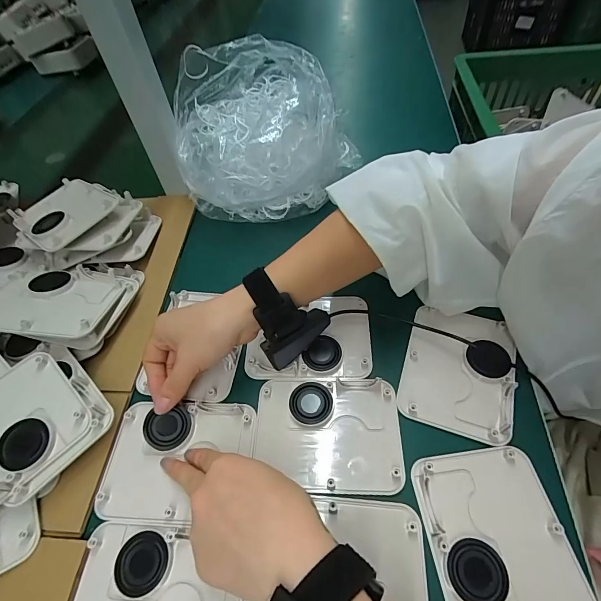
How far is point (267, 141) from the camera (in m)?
0.428
